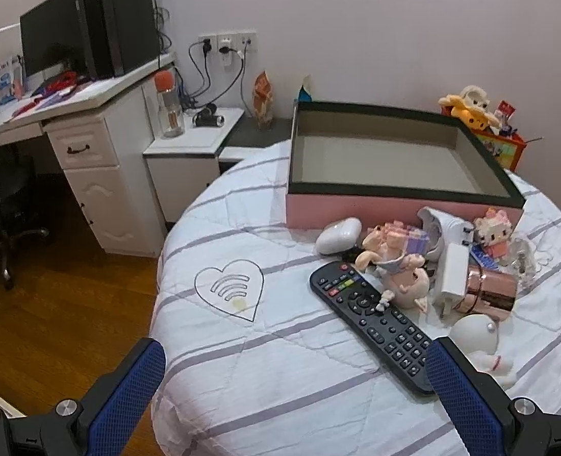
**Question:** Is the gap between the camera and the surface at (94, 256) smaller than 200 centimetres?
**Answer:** yep

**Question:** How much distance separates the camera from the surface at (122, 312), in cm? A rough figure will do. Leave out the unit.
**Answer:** 107

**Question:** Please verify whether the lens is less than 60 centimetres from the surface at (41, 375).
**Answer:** nope

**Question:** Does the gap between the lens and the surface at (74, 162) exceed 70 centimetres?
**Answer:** yep

